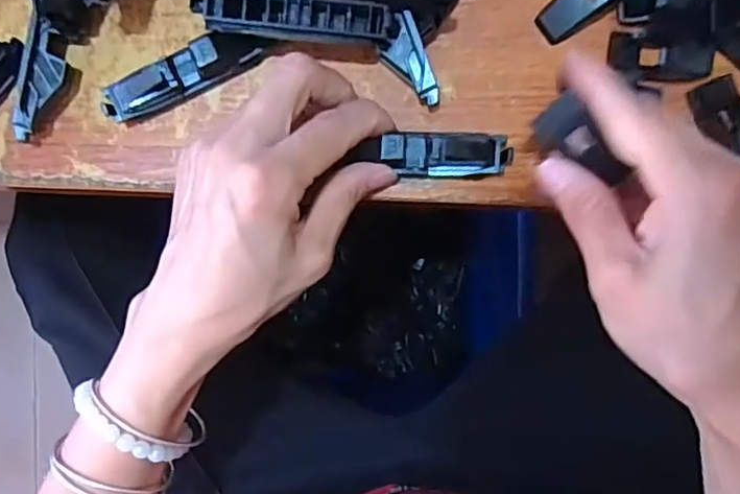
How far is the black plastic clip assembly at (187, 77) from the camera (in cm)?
26.6
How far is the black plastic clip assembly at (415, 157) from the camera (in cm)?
26.6
